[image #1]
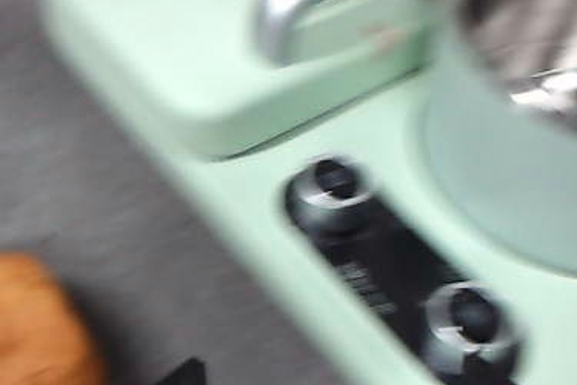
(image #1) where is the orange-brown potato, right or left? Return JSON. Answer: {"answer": "left"}
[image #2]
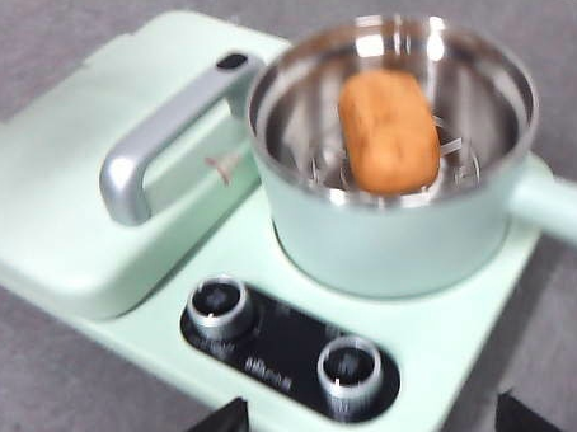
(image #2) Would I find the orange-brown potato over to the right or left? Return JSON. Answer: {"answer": "right"}
